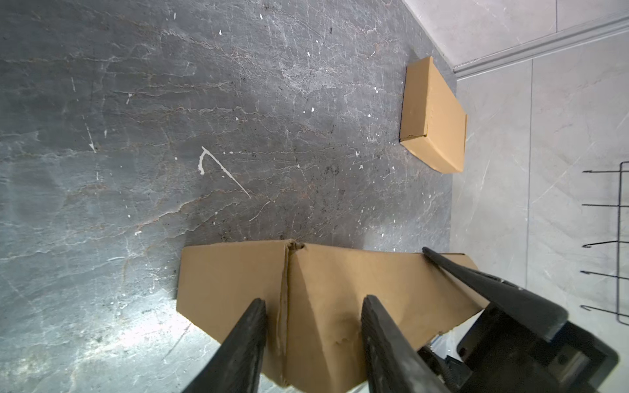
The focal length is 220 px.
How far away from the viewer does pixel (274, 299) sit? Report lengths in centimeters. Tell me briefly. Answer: About 8.9 centimeters from the camera.
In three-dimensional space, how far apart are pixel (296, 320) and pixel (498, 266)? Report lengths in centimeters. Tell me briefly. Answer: Just about 84.0 centimeters.
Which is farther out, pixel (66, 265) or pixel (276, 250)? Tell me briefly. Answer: Pixel (66, 265) is more distant.
